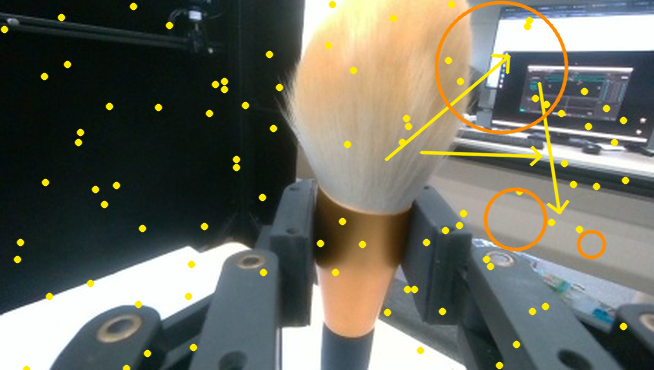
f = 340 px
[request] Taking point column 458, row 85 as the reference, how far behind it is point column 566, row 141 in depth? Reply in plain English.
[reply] The front-to-back separation from point column 458, row 85 back to point column 566, row 141 is 140.8 centimeters.
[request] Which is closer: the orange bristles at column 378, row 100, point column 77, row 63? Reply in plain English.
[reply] Comparing how far the orange bristles at column 378, row 100 and point column 77, row 63 are from the camera, the nearer is the orange bristles at column 378, row 100.
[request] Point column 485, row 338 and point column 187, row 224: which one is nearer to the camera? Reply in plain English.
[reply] In the depth comparison of point column 485, row 338 and point column 187, row 224, the closer one is point column 485, row 338.
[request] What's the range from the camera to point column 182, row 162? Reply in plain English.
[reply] Looking through the camera, point column 182, row 162 is about 132.5 centimeters away.
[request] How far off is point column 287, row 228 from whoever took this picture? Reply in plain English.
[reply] The distance between the camera and point column 287, row 228 comes out to 7.8 centimeters.
